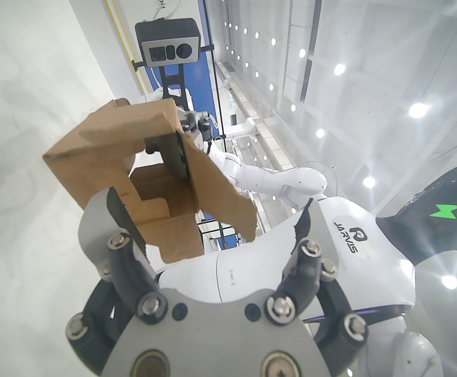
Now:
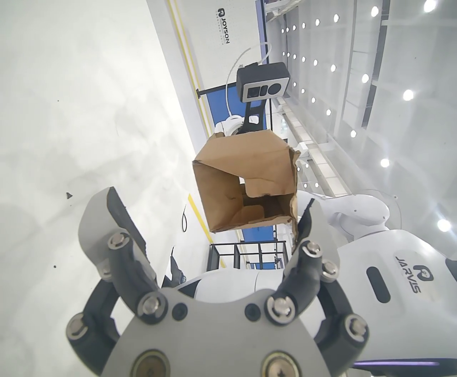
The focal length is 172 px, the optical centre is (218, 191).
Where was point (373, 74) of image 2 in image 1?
[309, 48]
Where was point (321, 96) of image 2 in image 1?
[263, 71]
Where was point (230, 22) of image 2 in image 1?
out of view
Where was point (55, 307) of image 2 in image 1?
out of view
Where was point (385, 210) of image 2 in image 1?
[323, 180]
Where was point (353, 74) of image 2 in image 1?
[292, 49]
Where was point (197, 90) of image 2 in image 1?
[133, 62]
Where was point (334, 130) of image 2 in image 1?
[277, 104]
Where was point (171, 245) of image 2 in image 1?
hidden
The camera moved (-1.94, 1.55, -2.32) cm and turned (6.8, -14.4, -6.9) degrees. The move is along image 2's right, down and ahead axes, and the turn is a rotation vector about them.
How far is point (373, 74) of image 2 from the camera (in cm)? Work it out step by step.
In image 1: (309, 48)
Lens distortion: too large to triangulate
Depth by eye ≈ 355.8 cm
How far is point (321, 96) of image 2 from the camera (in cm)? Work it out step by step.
In image 1: (263, 71)
Lens distortion: small
Corrected for the turn = (263, 71) rotated by (-6.8, 14.4, 6.9) degrees = (322, 97)
Disparity in x = 322 - 321 = 1 px, too small to triangulate
Depth by eye ≈ 548.7 cm
